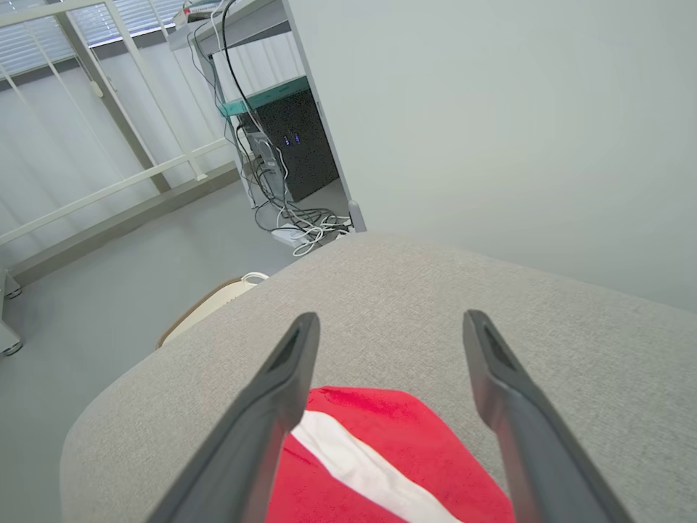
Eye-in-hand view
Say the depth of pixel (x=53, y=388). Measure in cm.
121.4 cm
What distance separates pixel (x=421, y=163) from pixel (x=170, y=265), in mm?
1347 mm
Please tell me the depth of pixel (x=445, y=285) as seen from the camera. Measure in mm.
401 mm
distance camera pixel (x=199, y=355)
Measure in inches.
17.3 in
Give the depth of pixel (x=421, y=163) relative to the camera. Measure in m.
0.788 m
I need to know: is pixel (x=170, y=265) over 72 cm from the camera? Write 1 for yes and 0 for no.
1
